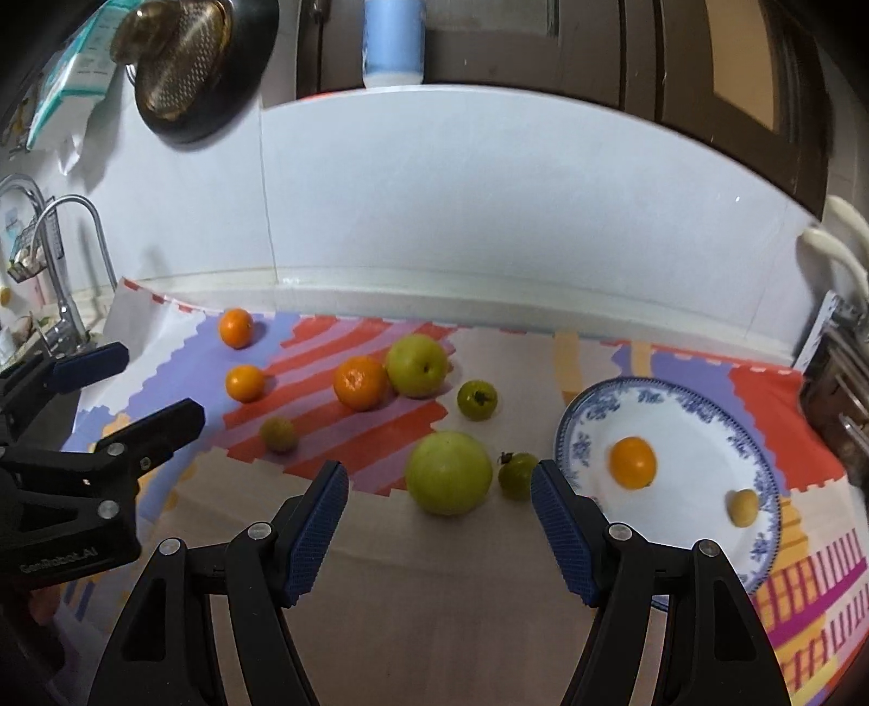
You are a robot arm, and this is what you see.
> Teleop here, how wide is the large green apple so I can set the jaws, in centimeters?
about 4.9 centimetres
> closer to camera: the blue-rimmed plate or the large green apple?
the large green apple
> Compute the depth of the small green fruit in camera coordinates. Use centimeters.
about 18.7 centimetres
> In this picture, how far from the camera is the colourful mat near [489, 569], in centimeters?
about 15.8 centimetres
